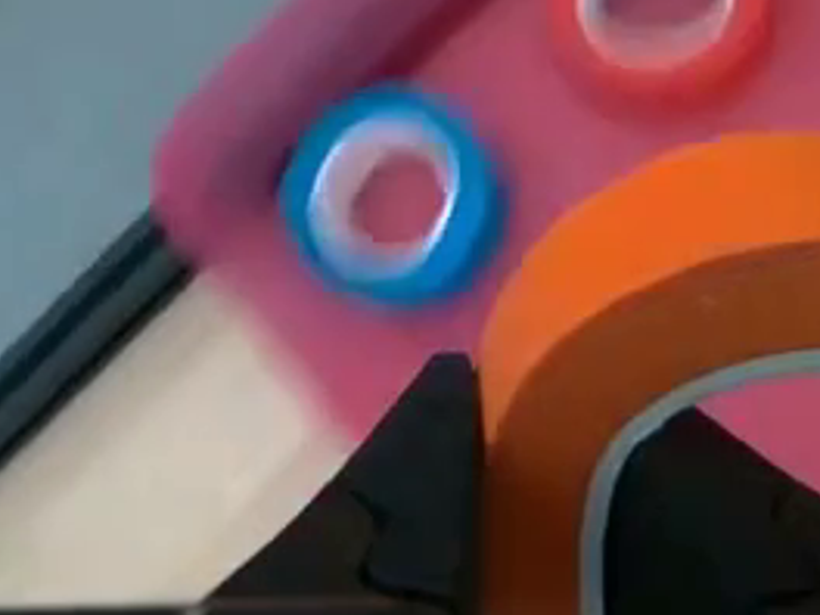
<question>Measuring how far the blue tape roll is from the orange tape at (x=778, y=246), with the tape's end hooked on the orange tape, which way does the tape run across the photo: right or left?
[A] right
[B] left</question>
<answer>[B]</answer>
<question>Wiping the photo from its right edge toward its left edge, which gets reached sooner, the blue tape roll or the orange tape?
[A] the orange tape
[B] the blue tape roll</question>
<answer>[A]</answer>
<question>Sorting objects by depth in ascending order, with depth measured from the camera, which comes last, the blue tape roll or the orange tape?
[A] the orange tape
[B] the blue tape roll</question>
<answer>[B]</answer>
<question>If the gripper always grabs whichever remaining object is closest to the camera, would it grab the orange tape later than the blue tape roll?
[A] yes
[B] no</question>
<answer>[B]</answer>
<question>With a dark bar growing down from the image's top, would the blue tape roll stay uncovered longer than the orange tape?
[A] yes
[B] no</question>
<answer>[B]</answer>
